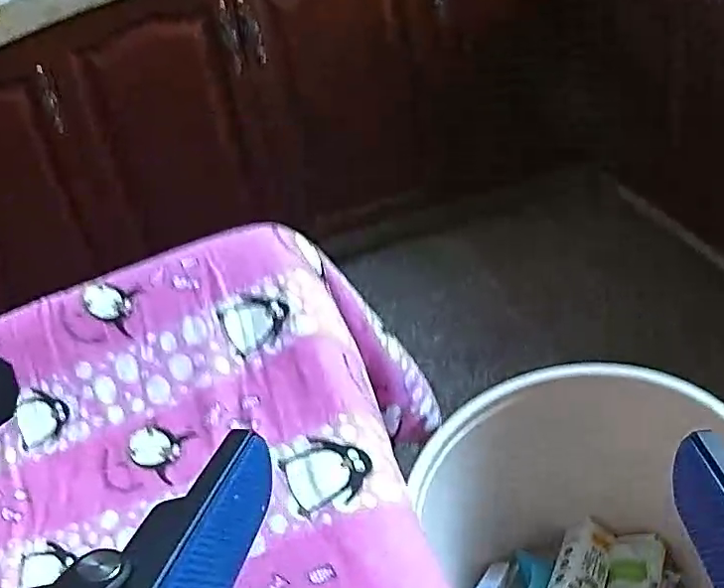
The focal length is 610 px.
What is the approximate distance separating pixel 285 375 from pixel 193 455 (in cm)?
8.3

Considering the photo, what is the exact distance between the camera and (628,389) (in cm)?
46.2

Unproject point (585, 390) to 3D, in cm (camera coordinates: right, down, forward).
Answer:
(18.3, 8.1, 47.8)

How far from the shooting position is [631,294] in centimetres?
122.0

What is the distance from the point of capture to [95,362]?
1.483 feet

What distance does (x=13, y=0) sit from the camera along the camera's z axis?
1387 millimetres

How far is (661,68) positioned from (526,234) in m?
0.534

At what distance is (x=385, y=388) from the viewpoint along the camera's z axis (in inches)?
23.11

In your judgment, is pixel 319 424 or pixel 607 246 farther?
pixel 607 246

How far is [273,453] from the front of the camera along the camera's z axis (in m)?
0.366

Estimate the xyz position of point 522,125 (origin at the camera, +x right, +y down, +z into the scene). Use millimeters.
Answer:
(397, -425, 1463)

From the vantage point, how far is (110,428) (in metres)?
0.417

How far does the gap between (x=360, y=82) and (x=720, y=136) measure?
0.772 meters

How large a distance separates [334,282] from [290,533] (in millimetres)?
266

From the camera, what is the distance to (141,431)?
41.0 cm

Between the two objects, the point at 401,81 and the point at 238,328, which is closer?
the point at 238,328

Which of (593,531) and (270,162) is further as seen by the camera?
(270,162)
